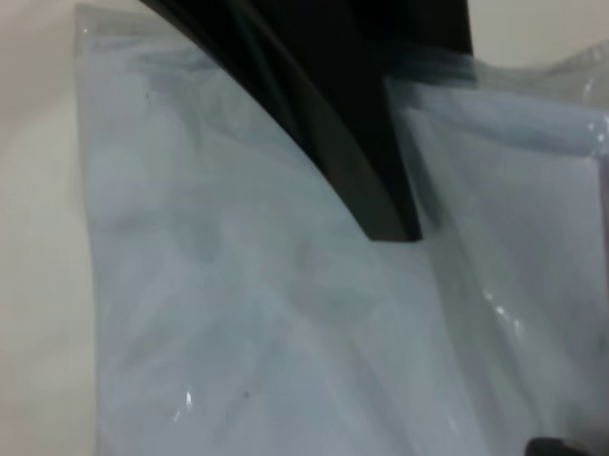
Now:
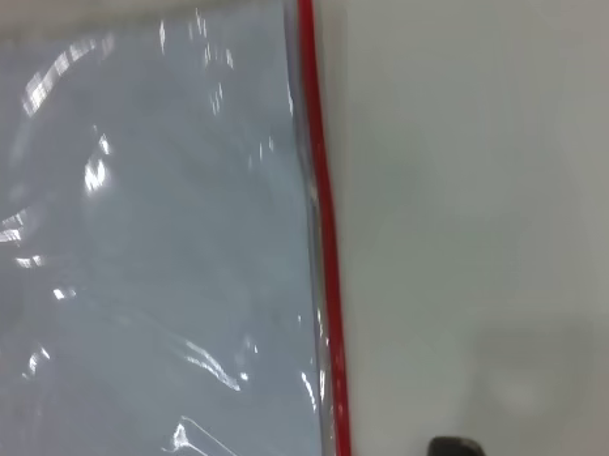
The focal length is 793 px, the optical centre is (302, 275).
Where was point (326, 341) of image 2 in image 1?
out of view
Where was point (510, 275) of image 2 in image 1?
out of view
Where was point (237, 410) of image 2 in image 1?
out of view
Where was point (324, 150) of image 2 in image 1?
out of view
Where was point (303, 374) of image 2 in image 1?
out of view
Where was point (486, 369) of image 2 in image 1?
out of view
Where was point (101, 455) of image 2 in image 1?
out of view
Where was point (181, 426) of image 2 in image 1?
out of view
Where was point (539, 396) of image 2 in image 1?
out of view
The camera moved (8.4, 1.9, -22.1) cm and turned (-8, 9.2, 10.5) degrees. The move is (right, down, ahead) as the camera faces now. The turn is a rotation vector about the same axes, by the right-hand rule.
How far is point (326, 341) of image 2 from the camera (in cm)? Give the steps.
Match in image 1: out of view, so can't triangulate
Depth by eye ≈ 49.9 cm
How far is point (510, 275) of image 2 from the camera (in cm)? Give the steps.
Match in image 1: out of view, so can't triangulate
Depth by eye ≈ 48.5 cm
